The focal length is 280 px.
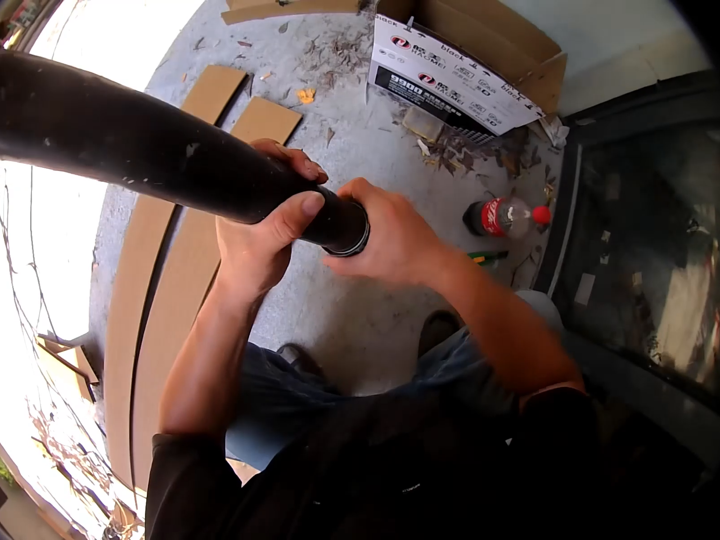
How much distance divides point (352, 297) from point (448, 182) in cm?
39.6

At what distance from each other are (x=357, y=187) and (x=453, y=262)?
12.4 cm

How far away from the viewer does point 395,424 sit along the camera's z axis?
306 millimetres

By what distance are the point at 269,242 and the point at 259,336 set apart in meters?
0.604

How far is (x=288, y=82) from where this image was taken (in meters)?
0.617

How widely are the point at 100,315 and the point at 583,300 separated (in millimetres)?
1503

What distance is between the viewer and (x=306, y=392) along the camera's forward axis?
1.441 ft

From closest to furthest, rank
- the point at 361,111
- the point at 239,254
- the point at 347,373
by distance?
the point at 239,254, the point at 361,111, the point at 347,373

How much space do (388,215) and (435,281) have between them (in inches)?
3.34

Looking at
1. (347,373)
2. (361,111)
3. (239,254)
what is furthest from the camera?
(347,373)

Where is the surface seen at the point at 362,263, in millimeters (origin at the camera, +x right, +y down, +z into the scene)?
(2, -7, 288)

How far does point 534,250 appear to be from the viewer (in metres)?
0.735

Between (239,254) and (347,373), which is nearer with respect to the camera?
(239,254)

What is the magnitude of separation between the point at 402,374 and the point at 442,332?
6.77 inches

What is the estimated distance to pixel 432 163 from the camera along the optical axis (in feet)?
2.236

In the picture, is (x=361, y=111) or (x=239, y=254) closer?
(x=239, y=254)

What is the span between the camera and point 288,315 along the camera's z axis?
704 mm

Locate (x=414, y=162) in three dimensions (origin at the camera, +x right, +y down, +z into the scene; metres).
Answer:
(0.144, -0.280, 0.682)

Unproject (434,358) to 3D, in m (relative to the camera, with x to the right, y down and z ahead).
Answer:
(0.182, 0.211, 0.635)

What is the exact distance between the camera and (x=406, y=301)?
71.8 cm

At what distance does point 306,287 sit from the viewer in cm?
69.7

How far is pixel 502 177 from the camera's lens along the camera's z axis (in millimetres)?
697
